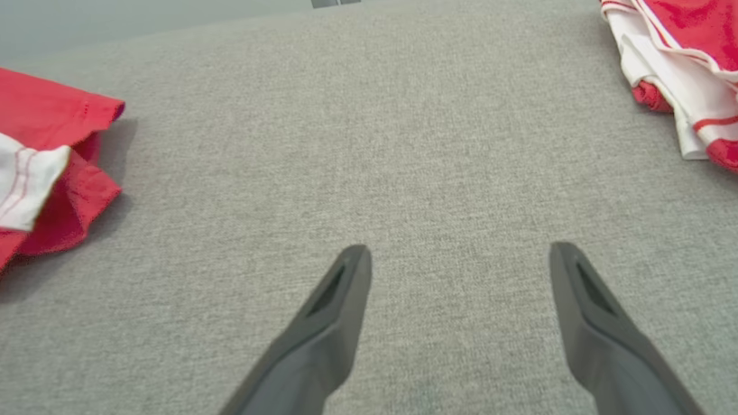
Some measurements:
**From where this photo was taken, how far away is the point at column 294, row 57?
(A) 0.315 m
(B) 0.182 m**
A

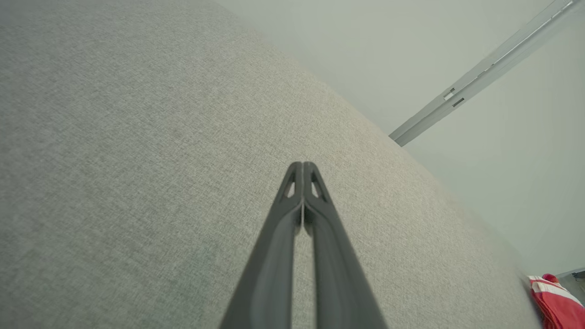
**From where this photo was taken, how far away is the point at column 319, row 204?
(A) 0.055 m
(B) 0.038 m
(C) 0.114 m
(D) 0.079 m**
D

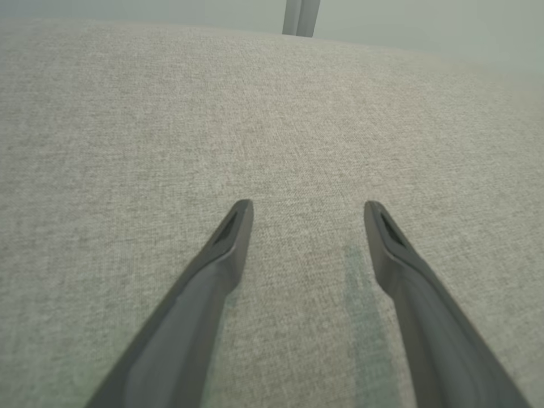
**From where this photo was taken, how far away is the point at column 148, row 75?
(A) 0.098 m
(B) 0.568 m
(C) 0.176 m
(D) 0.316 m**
C

